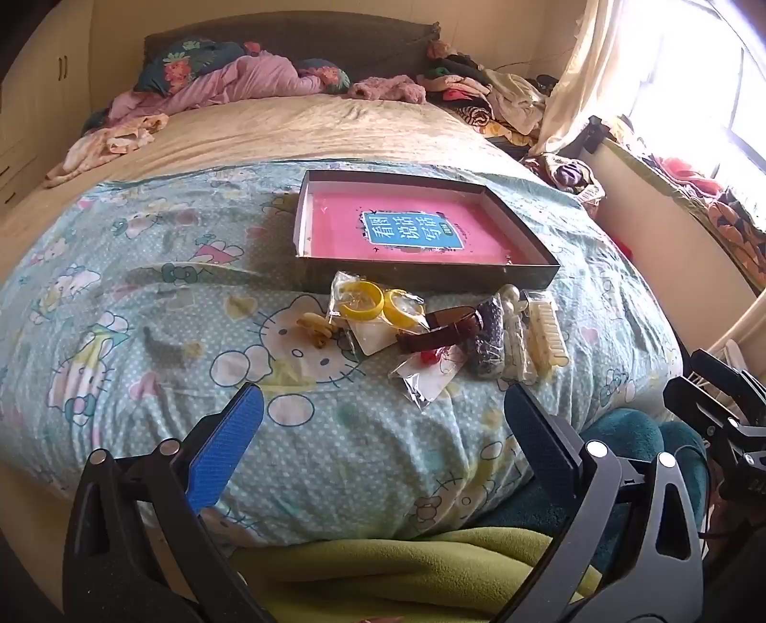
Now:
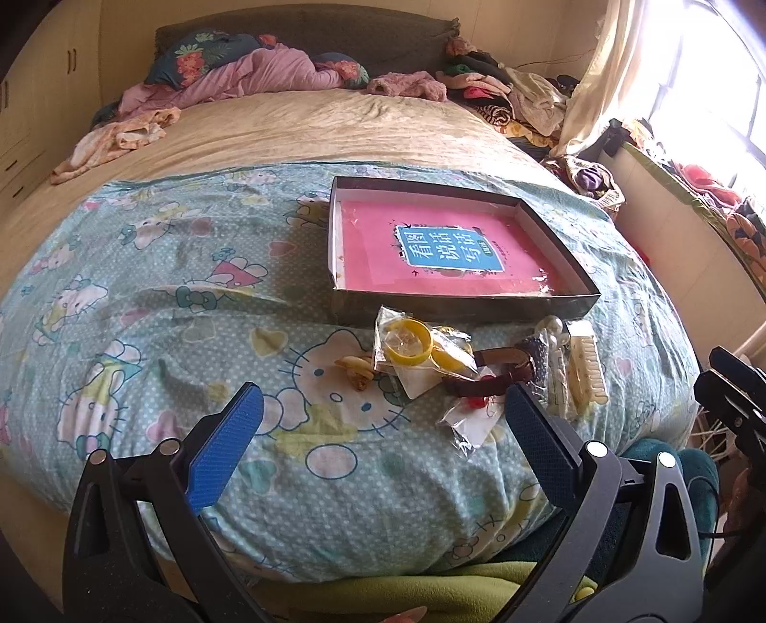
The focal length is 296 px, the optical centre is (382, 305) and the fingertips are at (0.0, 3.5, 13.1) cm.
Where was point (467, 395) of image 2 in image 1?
[419, 349]
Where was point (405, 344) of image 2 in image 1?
[357, 301]
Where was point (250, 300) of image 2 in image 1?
[226, 273]
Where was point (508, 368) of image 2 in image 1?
[455, 322]
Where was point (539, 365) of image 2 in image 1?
[493, 326]
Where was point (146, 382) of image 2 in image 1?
[132, 347]
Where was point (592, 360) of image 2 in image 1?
[550, 324]
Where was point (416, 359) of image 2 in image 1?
[367, 313]
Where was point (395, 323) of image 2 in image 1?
[349, 284]
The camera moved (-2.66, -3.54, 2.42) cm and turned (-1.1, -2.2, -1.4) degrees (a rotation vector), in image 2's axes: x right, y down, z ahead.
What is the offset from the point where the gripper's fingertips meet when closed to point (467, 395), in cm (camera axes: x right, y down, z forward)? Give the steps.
Same point in image 1: (419, 349)
Lens distortion: too large to triangulate
Estimated depth ≈ 20.6 cm
Right of the camera ≈ 6.3 cm
Down from the camera ≈ 6.6 cm
Offset = (right, down, depth) - fingertips = (6.3, 6.6, 20.6) - (0.0, 3.5, 13.1) = (6.3, 3.1, 7.5) cm
Would closing now pinch that exact spot? no
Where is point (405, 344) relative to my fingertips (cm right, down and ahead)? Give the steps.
Same point in image 1: (357, 301)
Lens distortion: small
Without the rotation = (357, 301) rotated by (1.1, 2.2, 1.4) degrees = (369, 295)
Parallax in y = 295 - 344 = -49 px
Pixels from centre = 295 - 305 = -10 px
Depth = (focal length · move down - pixels from centre · move ahead) / parallax = (296 · (-3.54) - (-10) · 2.42) / (-49) = (-1047.84 - (-24.2)) / (-49) = -1023.64 / (-49) = 20.9 cm
Right of the camera = (x - centre x) · depth / focal length = (405 - 382) · 20.9 / 296 = 1.6 cm
Down from the camera = (y - centre y) · depth / focal length = (344 - 305) · 20.9 / 296 = 2.8 cm
Offset = (right, down, depth) - fingertips = (1.6, 2.8, 20.9) - (0.0, 3.5, 13.1) = (1.6, -0.7, 7.8) cm
Would closing now pinch that exact spot? no
